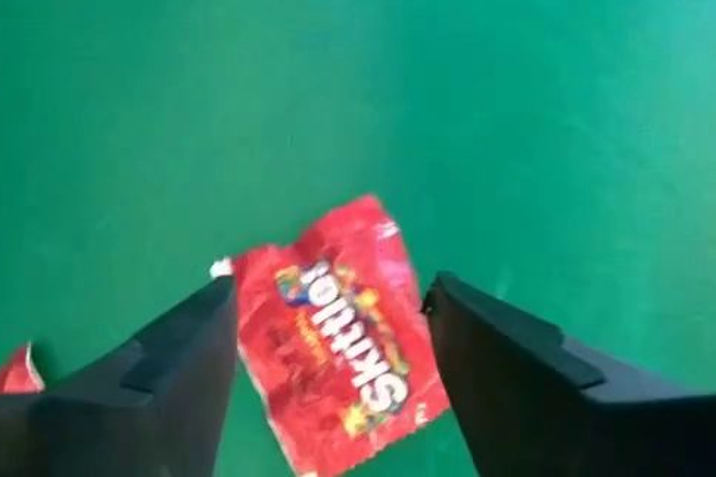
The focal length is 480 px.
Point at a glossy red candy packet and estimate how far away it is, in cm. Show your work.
Location: (335, 343)
Endpoints: (297, 241), (386, 445)
Apparent size = sqrt((386 - 297)^2 + (445 - 241)^2) = 223 px
True size: about 7.8 cm
Distance from the camera = focal length * true size / apparent size = 480 * 7.8 / 223 = 16.8 cm
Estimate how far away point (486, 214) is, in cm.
18.7
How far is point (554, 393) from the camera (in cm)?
6.2
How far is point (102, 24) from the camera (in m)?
0.21
